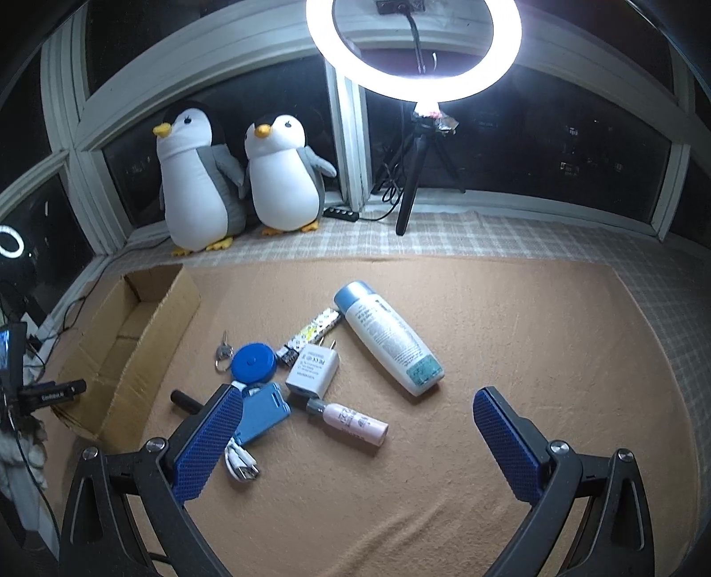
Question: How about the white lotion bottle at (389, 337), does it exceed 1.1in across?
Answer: Yes.

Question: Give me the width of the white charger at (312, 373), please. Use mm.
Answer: 37mm.

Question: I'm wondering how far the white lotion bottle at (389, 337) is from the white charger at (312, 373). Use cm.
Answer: 8cm.

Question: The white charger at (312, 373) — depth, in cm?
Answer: 24cm.

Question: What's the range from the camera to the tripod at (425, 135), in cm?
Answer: 35cm.

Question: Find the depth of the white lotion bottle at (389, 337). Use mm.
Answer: 257mm.

